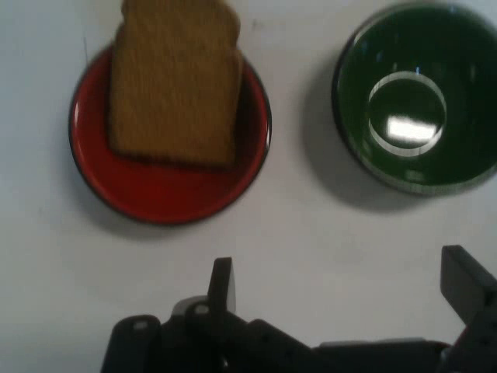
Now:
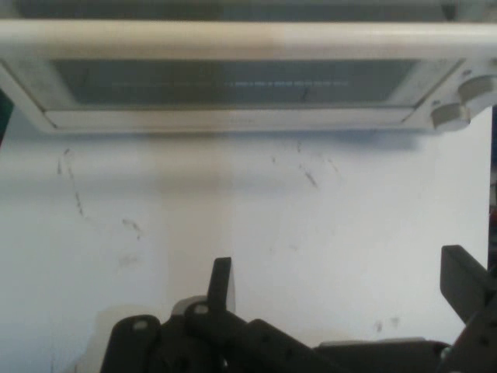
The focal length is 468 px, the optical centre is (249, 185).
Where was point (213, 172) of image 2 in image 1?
out of view
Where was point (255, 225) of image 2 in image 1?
out of view
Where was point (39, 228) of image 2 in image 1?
out of view
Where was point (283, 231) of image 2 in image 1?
out of view
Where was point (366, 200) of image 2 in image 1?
out of view
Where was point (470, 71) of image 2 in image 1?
out of view
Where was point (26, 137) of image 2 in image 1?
out of view
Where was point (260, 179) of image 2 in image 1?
out of view
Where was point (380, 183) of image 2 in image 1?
out of view
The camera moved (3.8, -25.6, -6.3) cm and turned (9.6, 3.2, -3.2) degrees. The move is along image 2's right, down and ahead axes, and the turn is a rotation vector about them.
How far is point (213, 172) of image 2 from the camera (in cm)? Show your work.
In image 1: out of view, so can't triangulate
Depth by eye: about 55.9 cm
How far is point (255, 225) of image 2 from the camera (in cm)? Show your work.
In image 1: out of view, so can't triangulate
Depth by eye: about 54.9 cm
